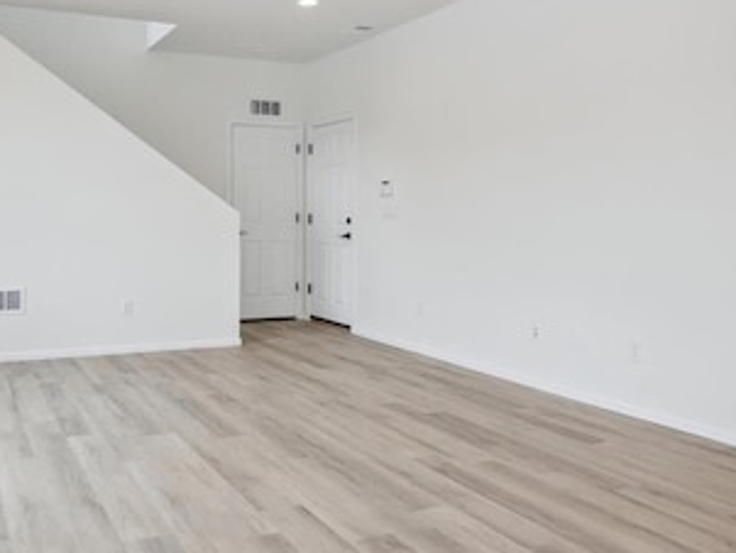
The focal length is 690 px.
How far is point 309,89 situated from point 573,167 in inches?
145

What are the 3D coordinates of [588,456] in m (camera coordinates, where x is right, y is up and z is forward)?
(1.00, -0.84, 3.72)

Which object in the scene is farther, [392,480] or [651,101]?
[651,101]

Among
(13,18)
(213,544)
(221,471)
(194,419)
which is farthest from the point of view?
(13,18)

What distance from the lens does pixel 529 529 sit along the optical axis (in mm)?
2831

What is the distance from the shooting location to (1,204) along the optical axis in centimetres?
492

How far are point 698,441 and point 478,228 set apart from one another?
6.56 feet

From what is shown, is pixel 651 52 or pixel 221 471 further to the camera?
pixel 651 52

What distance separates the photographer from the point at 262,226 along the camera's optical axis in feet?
24.6

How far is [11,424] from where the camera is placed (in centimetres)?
359

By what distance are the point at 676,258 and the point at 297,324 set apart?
4064 millimetres

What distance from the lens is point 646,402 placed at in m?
4.40

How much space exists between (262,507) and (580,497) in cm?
132

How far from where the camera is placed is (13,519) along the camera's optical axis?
8.22 feet

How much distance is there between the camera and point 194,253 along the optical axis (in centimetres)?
588

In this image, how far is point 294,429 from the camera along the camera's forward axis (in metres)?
3.83

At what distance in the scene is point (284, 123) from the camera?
24.6 ft

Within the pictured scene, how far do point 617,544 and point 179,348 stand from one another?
154 inches

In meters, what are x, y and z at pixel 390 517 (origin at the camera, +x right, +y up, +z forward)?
(0.05, -0.91, 2.83)

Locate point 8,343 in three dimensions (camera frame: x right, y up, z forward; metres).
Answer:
(-2.83, -0.55, 5.06)

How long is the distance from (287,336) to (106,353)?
5.93 ft

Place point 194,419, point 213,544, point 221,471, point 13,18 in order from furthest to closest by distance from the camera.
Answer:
point 13,18
point 194,419
point 221,471
point 213,544
